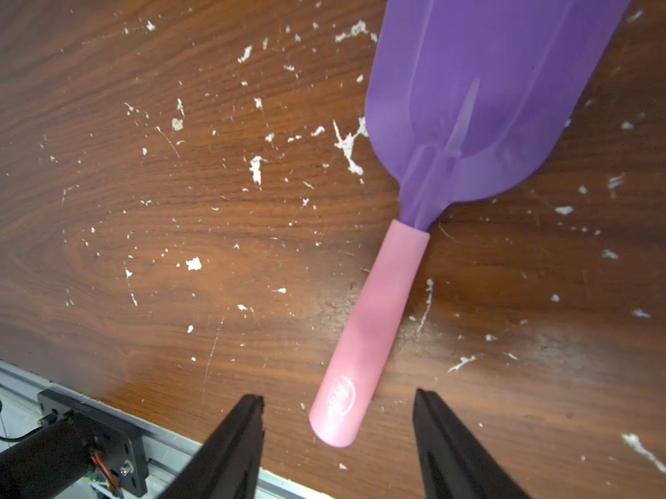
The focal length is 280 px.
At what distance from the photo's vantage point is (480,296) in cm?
12.6

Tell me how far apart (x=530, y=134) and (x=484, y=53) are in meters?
0.033

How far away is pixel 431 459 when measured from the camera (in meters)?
0.079

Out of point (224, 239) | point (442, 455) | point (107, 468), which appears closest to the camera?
point (442, 455)

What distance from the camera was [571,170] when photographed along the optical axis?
10.9 centimetres

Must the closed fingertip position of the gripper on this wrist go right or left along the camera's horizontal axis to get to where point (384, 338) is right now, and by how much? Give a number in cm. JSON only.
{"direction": "right", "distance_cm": 2.0}

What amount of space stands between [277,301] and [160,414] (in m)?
0.179

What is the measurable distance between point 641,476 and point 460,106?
0.152 meters

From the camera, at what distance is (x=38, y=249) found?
1.050 feet

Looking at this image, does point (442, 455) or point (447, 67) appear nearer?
point (442, 455)

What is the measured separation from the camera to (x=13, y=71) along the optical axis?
29.0 centimetres

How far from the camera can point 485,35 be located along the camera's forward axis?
0.342ft

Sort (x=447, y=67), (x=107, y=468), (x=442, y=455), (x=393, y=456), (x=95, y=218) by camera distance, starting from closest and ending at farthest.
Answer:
(x=442, y=455) < (x=447, y=67) < (x=393, y=456) < (x=95, y=218) < (x=107, y=468)

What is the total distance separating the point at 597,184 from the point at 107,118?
1.058ft

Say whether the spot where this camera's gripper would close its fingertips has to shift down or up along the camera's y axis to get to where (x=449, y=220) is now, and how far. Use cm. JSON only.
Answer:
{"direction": "up", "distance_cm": 6.3}

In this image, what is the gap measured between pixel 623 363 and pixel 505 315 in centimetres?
4.1

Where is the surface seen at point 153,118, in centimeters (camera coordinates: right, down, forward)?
(-13.3, -9.0, 20.4)

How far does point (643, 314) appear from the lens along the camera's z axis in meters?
0.105

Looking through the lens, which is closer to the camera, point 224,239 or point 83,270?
point 224,239

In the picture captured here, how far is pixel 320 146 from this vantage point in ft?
0.494

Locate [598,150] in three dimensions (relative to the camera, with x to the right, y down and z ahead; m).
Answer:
(0.097, -0.034, 0.105)

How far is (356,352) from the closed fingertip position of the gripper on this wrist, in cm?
3.6

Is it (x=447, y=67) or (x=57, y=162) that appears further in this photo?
(x=57, y=162)

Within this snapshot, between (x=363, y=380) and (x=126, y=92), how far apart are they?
10.16 inches

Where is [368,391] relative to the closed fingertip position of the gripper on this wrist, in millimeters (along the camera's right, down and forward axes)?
(13, 10, 36)

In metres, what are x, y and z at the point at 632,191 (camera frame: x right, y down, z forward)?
(0.107, -0.019, 0.102)

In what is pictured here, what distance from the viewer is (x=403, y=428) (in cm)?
15.0
